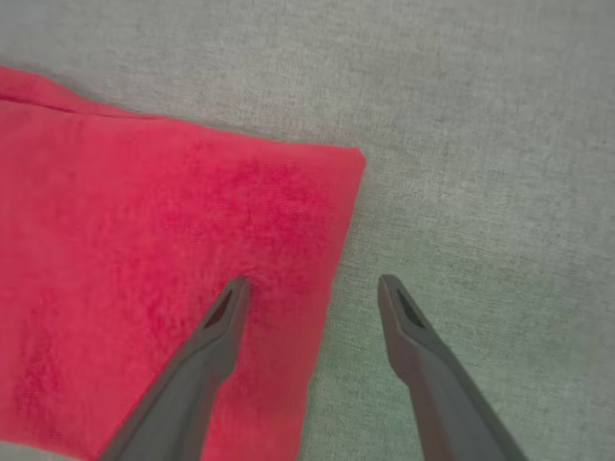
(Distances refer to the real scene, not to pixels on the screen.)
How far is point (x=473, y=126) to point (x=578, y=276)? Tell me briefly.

Best guess: 8.3 cm.

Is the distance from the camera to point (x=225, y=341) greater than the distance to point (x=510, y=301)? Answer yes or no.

no

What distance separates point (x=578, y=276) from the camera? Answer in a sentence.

It's about 14.0 cm away.

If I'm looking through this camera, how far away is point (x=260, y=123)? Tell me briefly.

Roughly 15.5 cm from the viewpoint.

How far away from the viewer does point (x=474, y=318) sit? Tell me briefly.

14.1 cm, roughly.

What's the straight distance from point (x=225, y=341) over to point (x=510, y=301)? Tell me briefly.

Around 12.7 cm.

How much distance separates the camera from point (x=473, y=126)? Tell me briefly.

Estimated at 15.2 cm.

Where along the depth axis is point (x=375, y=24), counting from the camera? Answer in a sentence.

It's roughly 16.1 cm from the lens.

